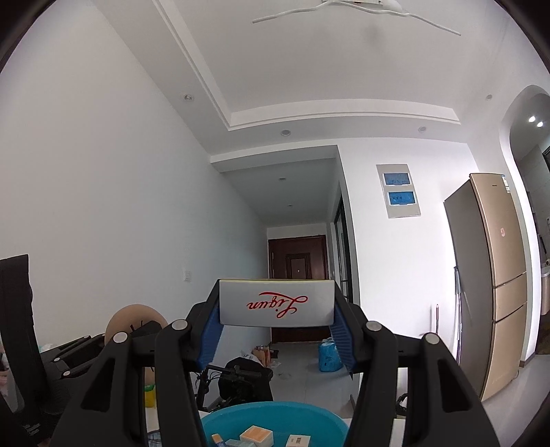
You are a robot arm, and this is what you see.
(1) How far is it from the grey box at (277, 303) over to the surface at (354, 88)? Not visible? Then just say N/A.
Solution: Around 1.91 meters
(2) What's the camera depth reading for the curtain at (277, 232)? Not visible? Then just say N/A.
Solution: N/A
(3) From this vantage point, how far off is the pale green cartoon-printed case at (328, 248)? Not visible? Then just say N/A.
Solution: N/A
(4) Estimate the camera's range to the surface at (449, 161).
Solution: Around 1.52 meters
